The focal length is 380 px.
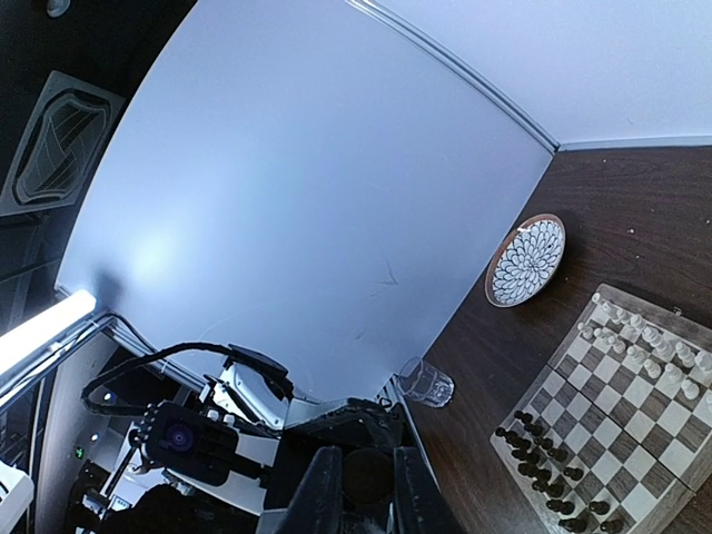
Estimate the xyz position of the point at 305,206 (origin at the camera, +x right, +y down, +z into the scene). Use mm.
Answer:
(-127, -130, 835)

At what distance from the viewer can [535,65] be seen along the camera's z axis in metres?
0.613

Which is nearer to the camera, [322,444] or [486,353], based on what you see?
[322,444]

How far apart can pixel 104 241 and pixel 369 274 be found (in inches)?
26.30

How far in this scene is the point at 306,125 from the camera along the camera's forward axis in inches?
31.30

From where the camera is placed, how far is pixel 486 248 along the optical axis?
0.913 metres

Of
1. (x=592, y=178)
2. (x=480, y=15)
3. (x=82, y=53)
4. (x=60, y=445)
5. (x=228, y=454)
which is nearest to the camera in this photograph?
(x=228, y=454)

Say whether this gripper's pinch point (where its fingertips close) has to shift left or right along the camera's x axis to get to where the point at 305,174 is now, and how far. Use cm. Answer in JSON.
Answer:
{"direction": "left", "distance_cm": 12.7}

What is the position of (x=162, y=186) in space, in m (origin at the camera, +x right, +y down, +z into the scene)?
(-0.459, -0.180, 0.778)

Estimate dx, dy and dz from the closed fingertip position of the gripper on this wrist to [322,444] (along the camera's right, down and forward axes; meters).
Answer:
(-0.024, 0.046, 0.103)

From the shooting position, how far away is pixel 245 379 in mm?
442

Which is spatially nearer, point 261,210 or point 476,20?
point 476,20

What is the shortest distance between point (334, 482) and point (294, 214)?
2.593 feet

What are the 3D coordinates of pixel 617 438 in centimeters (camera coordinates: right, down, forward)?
(28.2, 19.2, 31.9)

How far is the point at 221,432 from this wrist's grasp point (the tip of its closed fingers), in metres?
0.131

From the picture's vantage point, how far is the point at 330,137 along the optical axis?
808 millimetres

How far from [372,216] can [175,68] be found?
587 mm

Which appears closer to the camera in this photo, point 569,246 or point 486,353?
point 569,246

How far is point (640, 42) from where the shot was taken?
0.368 meters

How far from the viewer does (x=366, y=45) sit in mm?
771

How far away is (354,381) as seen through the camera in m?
0.947

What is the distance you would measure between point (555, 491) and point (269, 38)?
38.32 inches

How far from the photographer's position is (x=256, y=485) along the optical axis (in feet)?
0.621

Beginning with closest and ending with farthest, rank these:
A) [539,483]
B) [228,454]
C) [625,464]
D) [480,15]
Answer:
[228,454] < [625,464] < [539,483] < [480,15]

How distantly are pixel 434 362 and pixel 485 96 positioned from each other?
0.648 metres

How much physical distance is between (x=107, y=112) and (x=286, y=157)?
6.685ft

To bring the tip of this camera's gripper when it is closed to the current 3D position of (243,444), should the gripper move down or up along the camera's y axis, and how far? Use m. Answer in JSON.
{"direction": "down", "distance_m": 0.051}
